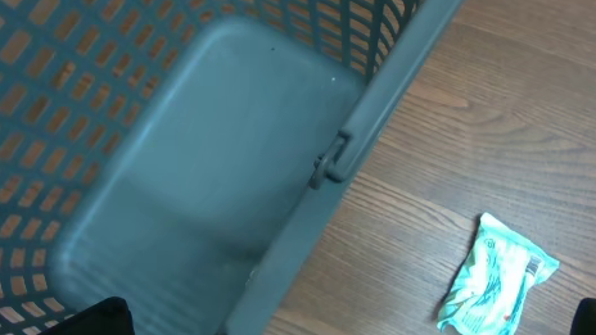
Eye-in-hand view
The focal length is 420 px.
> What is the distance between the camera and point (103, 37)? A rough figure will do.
39 centimeters
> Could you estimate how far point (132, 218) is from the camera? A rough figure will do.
47 centimeters
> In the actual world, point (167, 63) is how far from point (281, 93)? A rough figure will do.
13 centimeters
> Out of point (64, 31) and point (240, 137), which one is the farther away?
point (240, 137)
